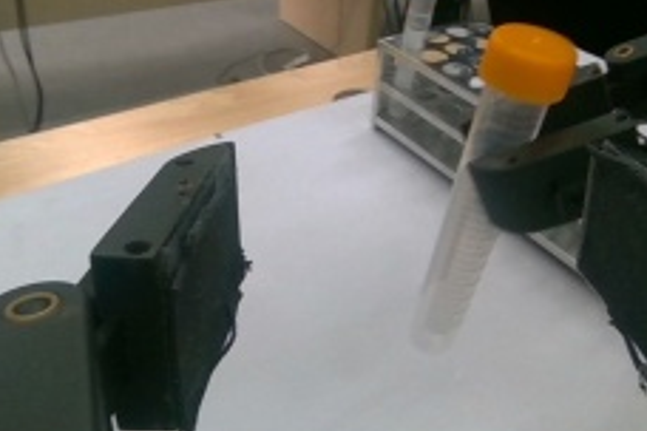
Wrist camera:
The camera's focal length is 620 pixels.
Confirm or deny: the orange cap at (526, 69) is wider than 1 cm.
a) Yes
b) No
a) Yes
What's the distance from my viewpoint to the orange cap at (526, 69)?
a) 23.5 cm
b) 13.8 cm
b) 13.8 cm
